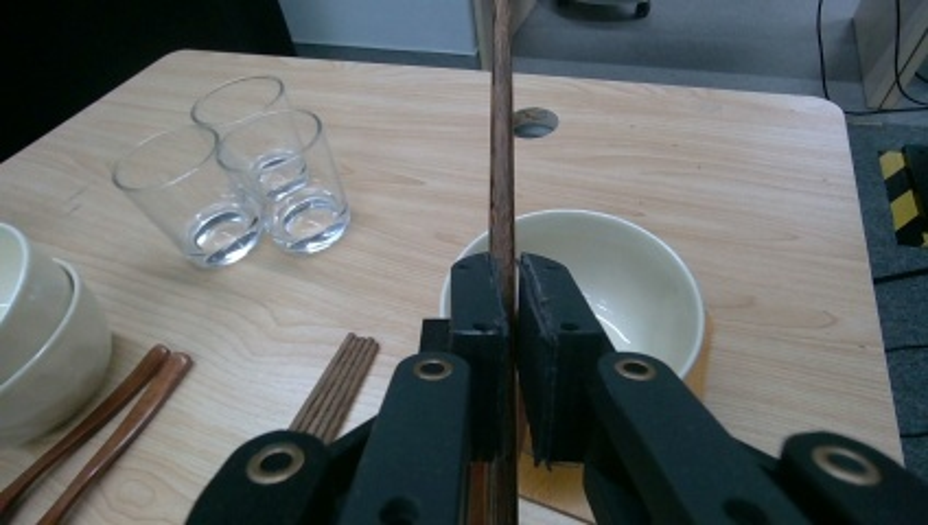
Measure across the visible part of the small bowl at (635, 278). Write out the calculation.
Physical size ≈ 10.3 cm
Edges: (554, 210), (698, 351)
Apparent size = √((698 - 554)² + (351 - 210)²) = 202 px
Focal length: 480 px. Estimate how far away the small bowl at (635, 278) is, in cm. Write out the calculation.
Depth = focal length × physical size / apparent size = 480 × 10.3 / 202 = 24.5 cm
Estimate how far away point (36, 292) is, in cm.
25.1
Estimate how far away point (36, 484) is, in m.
0.271
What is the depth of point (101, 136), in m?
0.535
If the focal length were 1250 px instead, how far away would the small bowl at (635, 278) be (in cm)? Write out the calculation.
Depth = focal length × physical size / apparent size = 1250 × 10.3 / 202 = 63.7 cm
